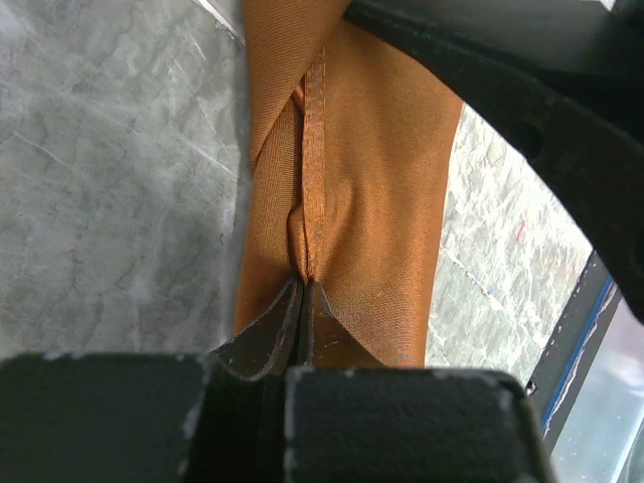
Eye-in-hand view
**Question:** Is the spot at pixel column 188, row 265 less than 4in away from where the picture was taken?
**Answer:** no

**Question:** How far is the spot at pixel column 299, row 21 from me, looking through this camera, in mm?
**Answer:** approx. 113mm

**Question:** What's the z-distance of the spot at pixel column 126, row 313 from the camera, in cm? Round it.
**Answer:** approx. 12cm

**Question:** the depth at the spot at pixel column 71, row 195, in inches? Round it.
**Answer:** approx. 4in

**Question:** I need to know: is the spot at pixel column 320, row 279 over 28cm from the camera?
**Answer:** no

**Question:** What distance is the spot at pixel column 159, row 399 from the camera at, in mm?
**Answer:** approx. 31mm

